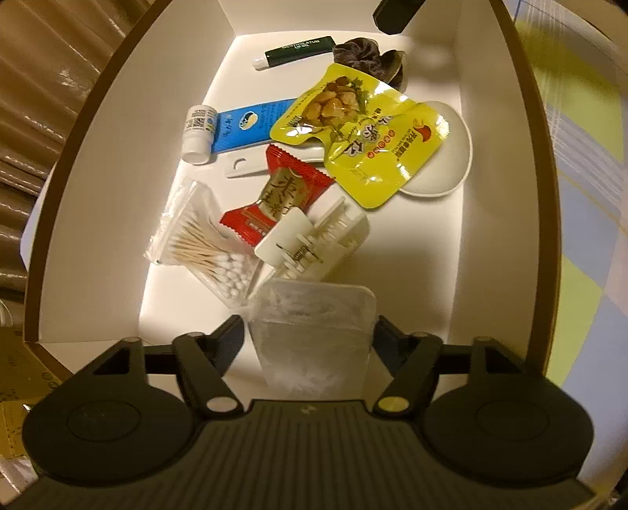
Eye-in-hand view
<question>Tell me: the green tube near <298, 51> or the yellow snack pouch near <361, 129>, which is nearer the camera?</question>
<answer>The yellow snack pouch</answer>
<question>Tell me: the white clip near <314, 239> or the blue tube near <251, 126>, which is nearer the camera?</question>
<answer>The white clip</answer>
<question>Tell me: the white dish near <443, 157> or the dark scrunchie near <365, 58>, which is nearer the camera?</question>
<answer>The white dish</answer>
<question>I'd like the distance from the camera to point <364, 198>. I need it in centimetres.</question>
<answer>18.6cm</answer>
